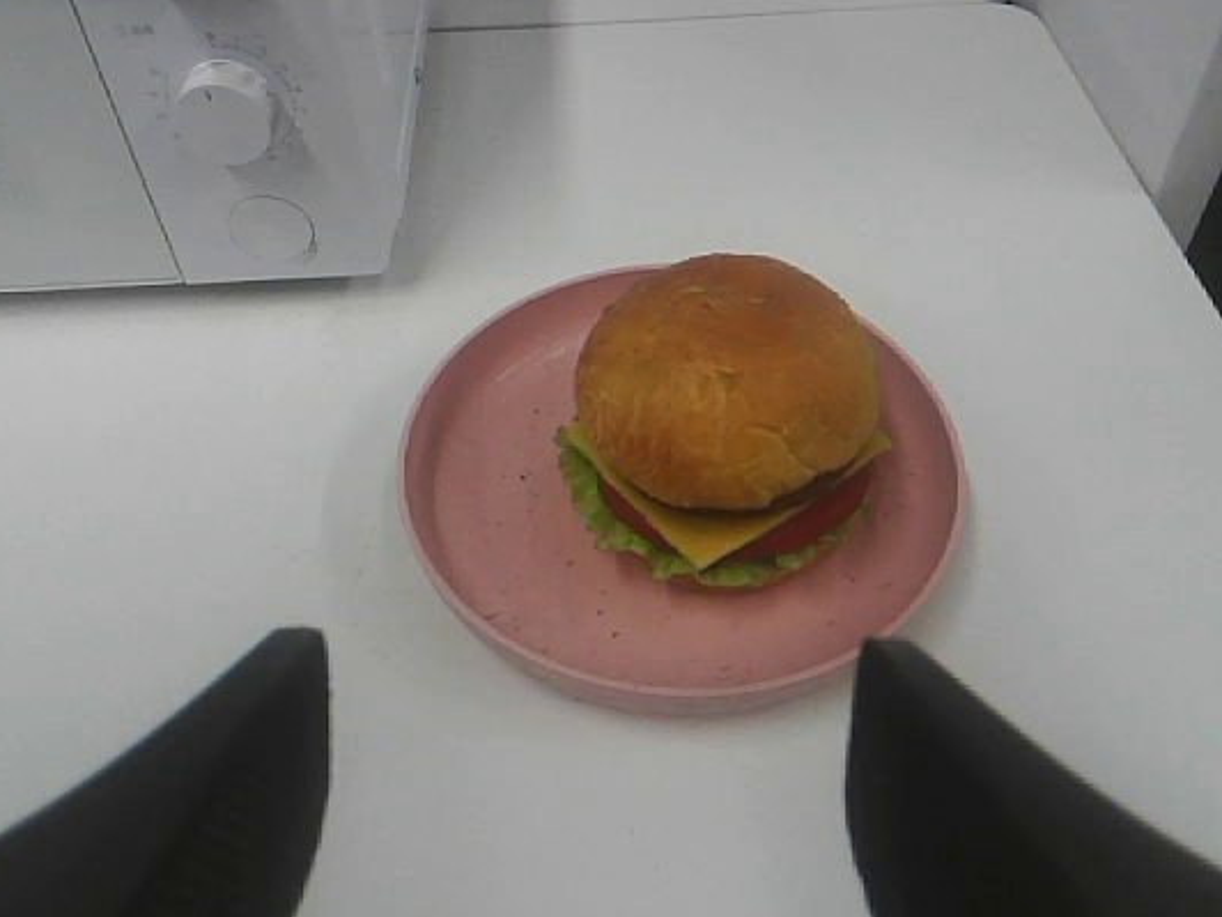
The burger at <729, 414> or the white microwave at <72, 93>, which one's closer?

The burger

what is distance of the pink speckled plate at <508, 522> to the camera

16.8 inches

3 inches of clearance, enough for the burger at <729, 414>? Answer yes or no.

No

